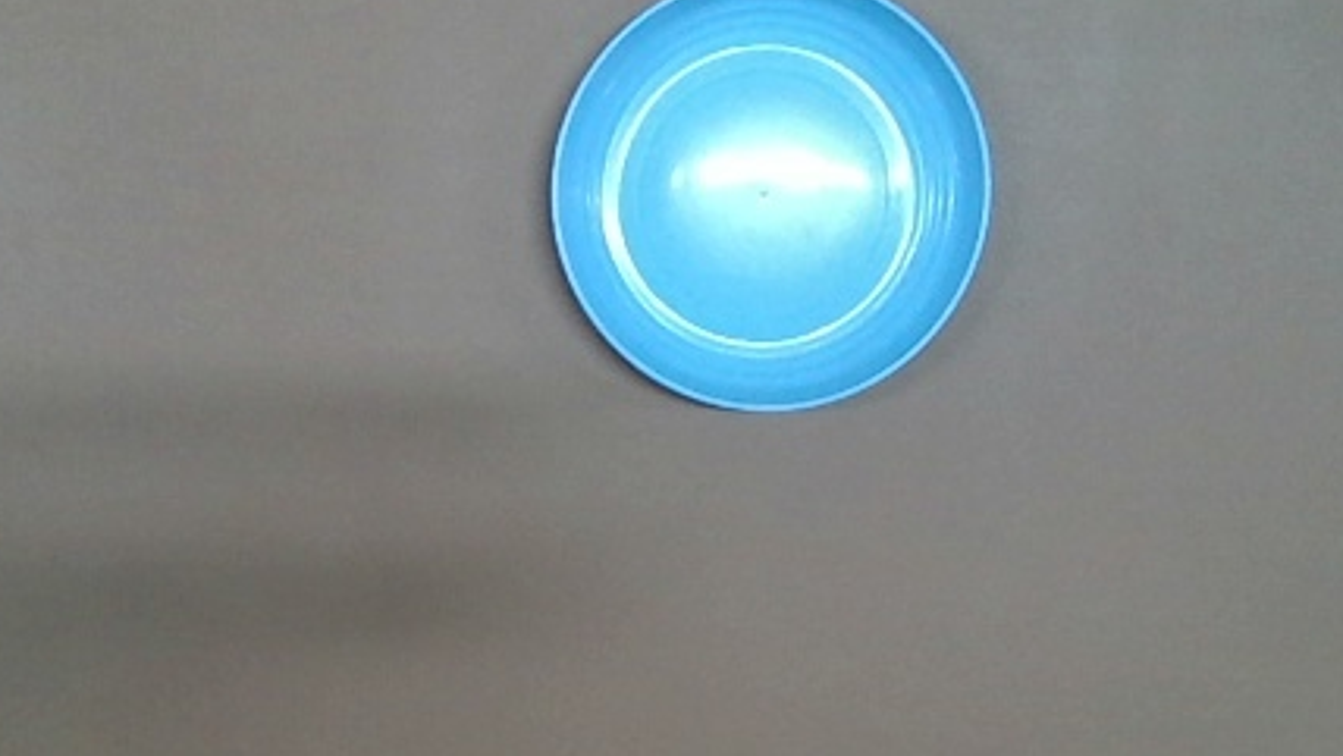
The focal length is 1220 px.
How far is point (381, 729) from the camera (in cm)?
60.8
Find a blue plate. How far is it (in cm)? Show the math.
Location: (776, 145)
Endpoints: (615, 345), (928, 33)
Span in pixels = sqrt((928 - 615)^2 + (345 - 33)^2) = 442 px
Physical span: about 19.7 cm
Depth = focal length * physical span / span in pixels = 1220 * 19.7 / 442 = 54.4 cm
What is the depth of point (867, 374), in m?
0.556
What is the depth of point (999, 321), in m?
0.572
